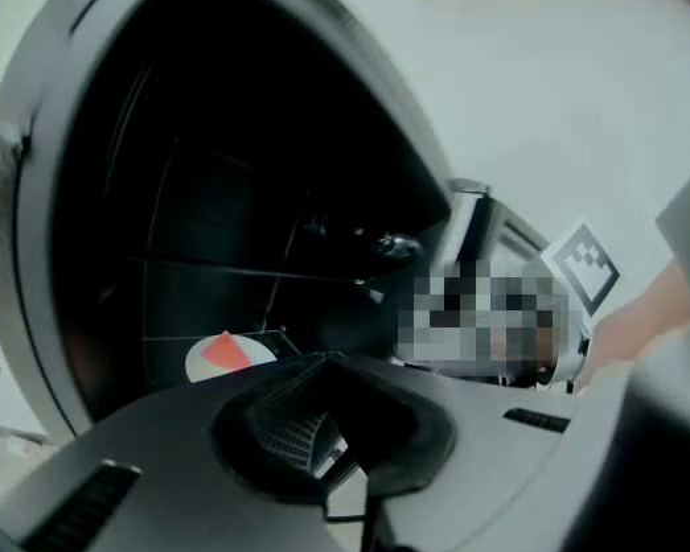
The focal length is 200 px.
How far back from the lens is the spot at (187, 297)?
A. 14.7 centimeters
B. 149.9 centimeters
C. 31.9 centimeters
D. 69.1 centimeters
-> C. 31.9 centimeters
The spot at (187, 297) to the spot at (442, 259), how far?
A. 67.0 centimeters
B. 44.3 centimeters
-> B. 44.3 centimeters
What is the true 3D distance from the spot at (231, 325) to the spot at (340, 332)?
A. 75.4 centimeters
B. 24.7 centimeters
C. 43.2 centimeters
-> B. 24.7 centimeters
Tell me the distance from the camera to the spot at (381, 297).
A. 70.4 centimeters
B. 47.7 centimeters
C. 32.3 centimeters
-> C. 32.3 centimeters
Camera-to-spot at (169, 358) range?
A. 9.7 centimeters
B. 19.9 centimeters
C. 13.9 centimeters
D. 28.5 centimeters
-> D. 28.5 centimeters
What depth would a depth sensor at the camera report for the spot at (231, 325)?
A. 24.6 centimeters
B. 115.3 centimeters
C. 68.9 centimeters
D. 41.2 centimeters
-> D. 41.2 centimeters
